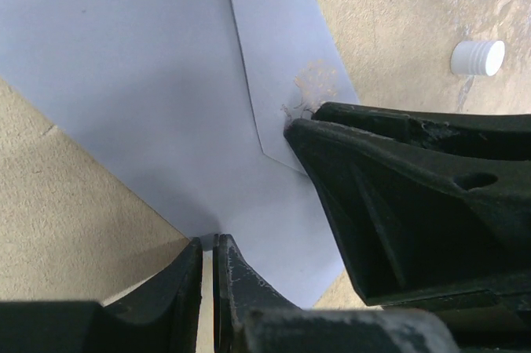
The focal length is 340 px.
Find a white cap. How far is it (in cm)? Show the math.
Location: (478, 56)
Endpoints: (477, 41), (477, 74)
Size in the image = 74 - 41 = 33 px
Actual size ≈ 1.9 cm
Distance from the camera = focal length × actual size / size in the image = 340 × 1.9 / 33 = 19.6 cm
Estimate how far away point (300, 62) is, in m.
0.149
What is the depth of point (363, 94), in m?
0.178
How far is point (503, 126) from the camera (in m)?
0.108
